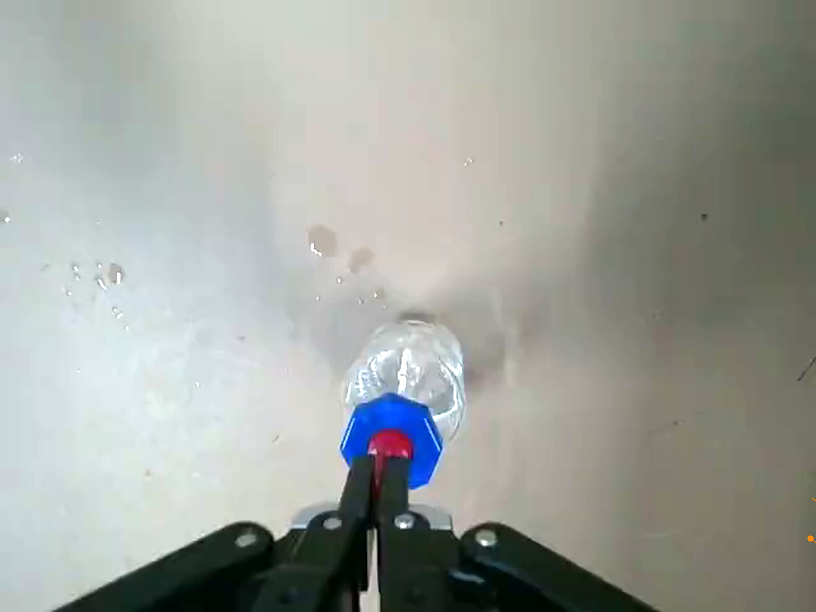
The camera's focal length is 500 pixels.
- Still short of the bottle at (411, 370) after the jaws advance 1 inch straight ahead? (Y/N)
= Y
